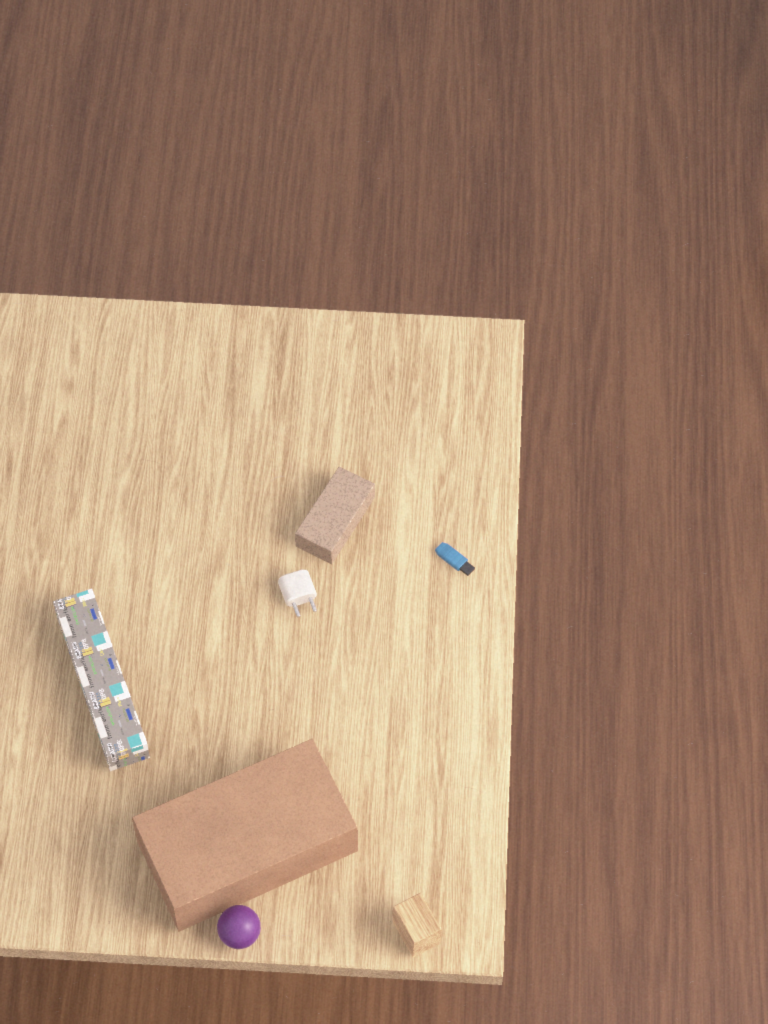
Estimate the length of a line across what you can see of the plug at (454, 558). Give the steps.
Real span: about 4.7 cm
Edges: (438, 546), (471, 571)
Span in the image = sqrt((471 - 438)^2 + (571 - 546)^2) = 41 px
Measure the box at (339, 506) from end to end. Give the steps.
Real span: about 10.3 cm
Edges: (310, 553), (359, 477)
Span in the image = sqrt((359 - 310)^2 + (553 - 477)^2) = 90 px
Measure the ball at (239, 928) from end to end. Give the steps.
Real span: about 4.2 cm
Edges: (239, 905), (239, 948)
Span in the image = 948 - 905 = 43 px
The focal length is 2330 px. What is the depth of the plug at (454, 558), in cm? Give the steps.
Distance from the camera = focal length * real span / span in the image = 2330 * 4.7 / 41 = 267.1 cm
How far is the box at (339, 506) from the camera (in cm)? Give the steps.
Distance from the camera = focal length * real span / span in the image = 2330 * 10.3 / 90 = 266.7 cm
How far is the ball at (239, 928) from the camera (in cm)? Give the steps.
Distance from the camera = focal length * real span / span in the image = 2330 * 4.2 / 43 = 227.6 cm
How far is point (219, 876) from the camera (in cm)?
231.1
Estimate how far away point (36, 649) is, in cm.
250.7
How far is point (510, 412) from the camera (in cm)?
265.9
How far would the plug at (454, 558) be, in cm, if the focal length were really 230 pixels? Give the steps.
Distance from the camera = focal length * real span / span in the image = 230 * 4.7 / 41 = 26.4 cm
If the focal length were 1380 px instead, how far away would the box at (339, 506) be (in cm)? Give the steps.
Distance from the camera = focal length * real span / span in the image = 1380 * 10.3 / 90 = 157.9 cm
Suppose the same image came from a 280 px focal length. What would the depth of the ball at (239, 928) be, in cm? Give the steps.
Distance from the camera = focal length * real span / span in the image = 280 * 4.2 / 43 = 27.3 cm
